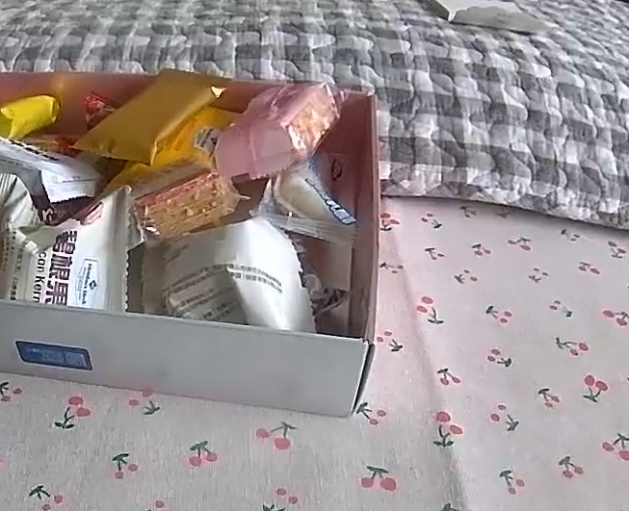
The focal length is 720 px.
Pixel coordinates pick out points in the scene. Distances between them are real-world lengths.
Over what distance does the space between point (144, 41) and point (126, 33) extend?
0.073 feet

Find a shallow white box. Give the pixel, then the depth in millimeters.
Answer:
(193, 361), 278 millimeters

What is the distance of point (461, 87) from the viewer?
18.08 inches

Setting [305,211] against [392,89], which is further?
[392,89]

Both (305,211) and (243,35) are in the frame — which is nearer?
(305,211)

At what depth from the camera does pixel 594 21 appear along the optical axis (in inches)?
26.71

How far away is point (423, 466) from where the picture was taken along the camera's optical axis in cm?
27.4

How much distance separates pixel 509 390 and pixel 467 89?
221 mm

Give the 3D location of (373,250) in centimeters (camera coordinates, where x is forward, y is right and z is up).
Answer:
(30.5, 2.5, 0.2)

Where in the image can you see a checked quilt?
[425,28]

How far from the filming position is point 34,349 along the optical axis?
0.28m

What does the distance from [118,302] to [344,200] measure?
0.462 ft

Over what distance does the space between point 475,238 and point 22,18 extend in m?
0.39

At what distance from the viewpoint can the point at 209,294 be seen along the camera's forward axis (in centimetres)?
28.5

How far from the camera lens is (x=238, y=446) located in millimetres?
272

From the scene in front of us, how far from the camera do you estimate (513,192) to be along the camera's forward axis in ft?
1.43

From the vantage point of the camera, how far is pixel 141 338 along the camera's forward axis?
272mm

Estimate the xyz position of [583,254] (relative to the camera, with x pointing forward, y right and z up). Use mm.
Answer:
(426, 167, 6)

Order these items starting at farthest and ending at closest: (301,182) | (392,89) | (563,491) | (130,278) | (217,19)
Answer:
(217,19), (392,89), (301,182), (130,278), (563,491)
